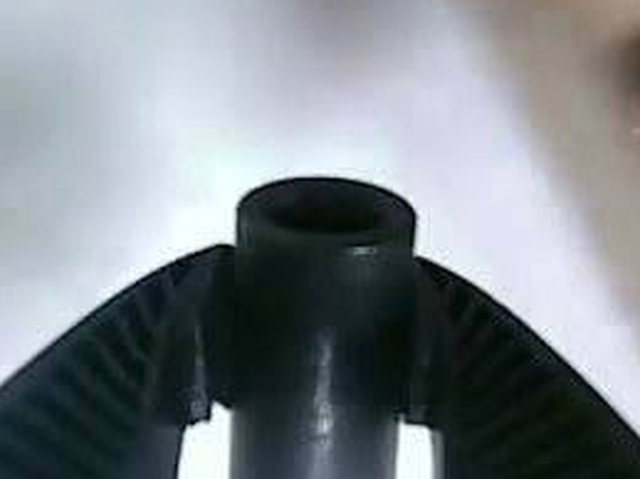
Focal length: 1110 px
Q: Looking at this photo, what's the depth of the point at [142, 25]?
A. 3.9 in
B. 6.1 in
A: B
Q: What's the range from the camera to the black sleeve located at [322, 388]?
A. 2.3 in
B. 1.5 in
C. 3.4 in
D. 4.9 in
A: D
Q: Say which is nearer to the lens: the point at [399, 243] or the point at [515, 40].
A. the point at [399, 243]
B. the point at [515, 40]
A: A
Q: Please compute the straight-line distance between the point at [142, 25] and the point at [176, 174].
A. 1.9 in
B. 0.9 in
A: B
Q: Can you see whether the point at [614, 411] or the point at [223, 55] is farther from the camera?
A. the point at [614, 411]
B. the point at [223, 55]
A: B
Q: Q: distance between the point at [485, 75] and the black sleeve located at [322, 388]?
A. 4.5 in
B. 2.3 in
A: B
